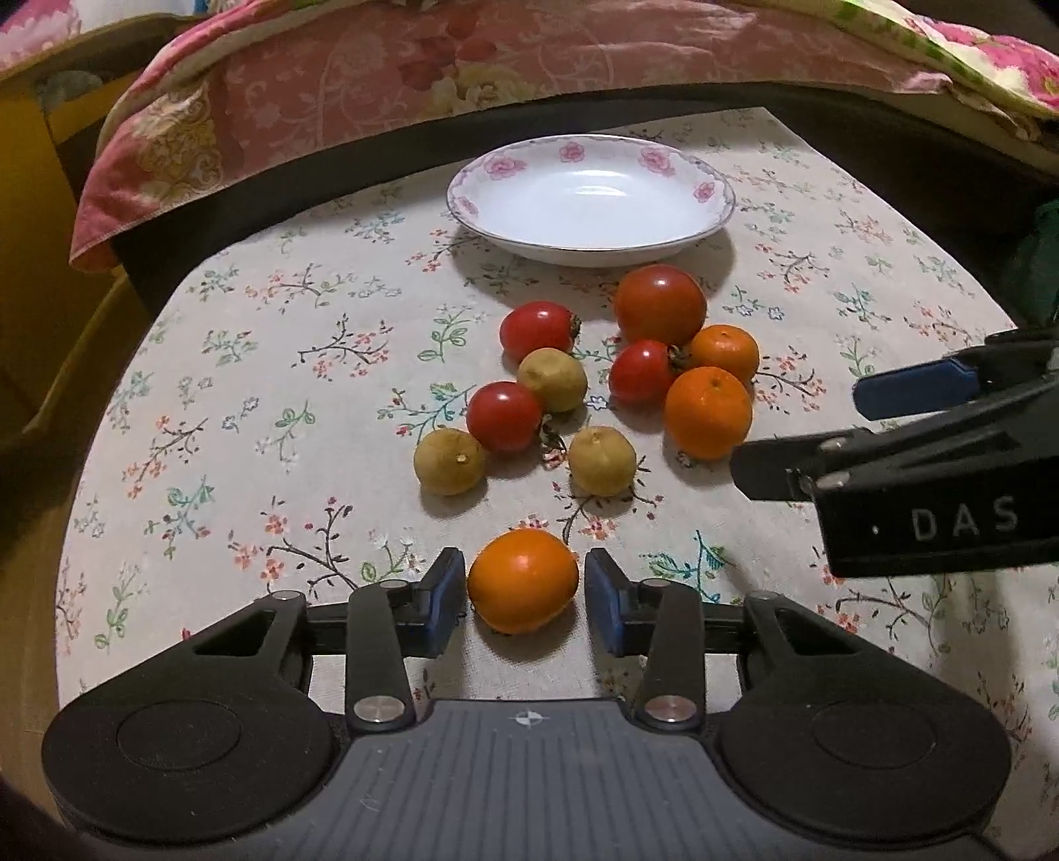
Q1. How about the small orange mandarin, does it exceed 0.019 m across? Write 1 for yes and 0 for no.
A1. 1

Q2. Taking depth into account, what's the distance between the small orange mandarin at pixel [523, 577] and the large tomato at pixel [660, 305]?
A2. about 0.133 m

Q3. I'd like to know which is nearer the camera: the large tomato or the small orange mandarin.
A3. the small orange mandarin

